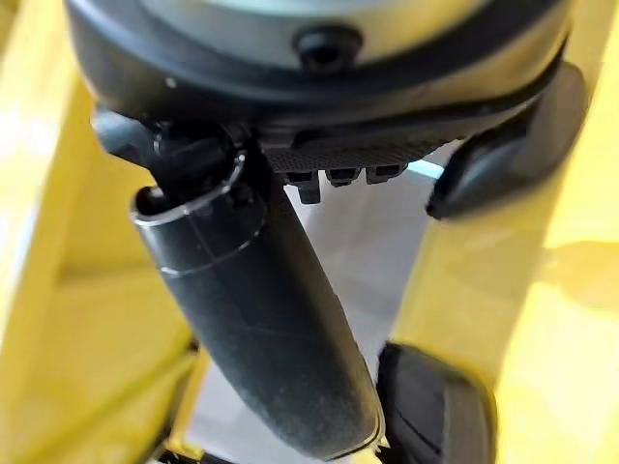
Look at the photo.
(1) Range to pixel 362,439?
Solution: approx. 82mm
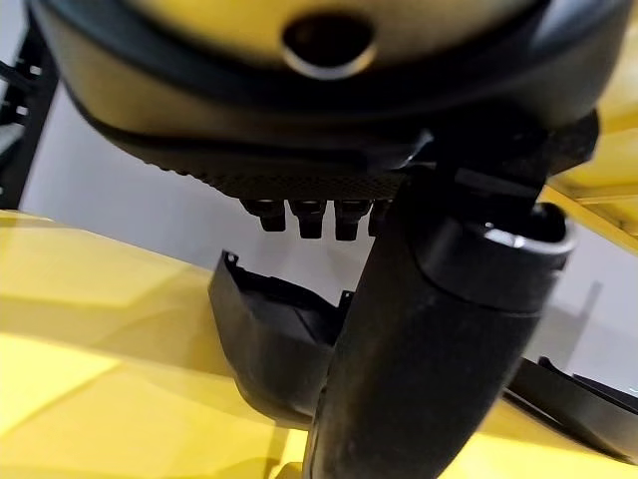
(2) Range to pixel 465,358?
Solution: approx. 61mm
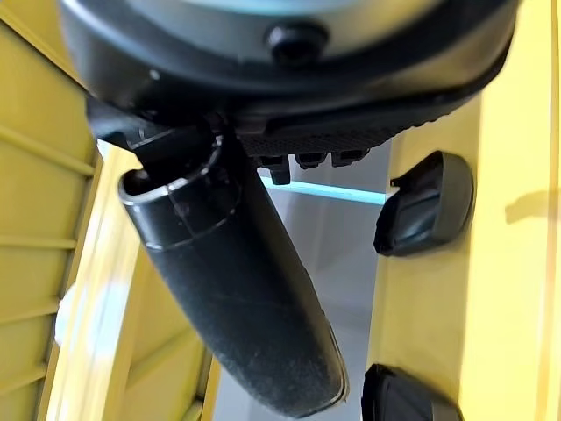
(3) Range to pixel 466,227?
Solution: approx. 343mm
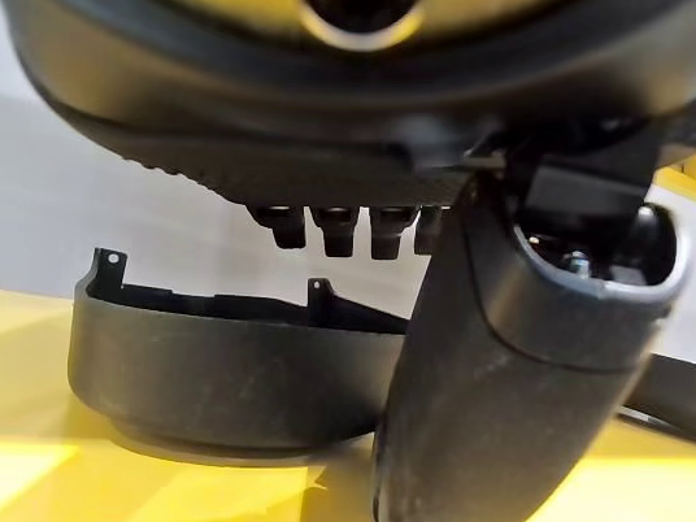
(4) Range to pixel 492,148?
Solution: approx. 61mm
